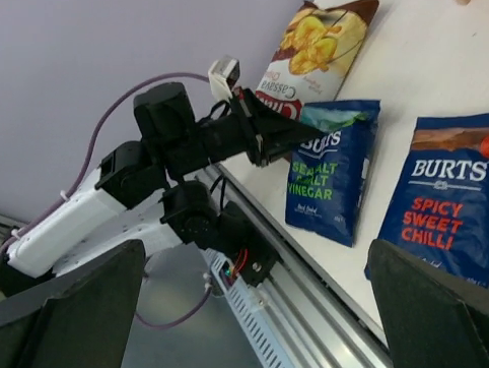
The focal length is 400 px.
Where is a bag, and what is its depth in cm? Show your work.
Location: (329, 167)
Endpoints: (315, 231), (342, 101)
Apparent span = √((342 − 315)² + (231 − 101)²) = 133 px
Real span ≈ 17.8 cm
Depth = focal length × real span ÷ apparent span = 400 × 17.8 ÷ 133 = 53.5 cm
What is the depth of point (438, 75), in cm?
49.1
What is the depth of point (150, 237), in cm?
58.3
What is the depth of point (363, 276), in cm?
46.0
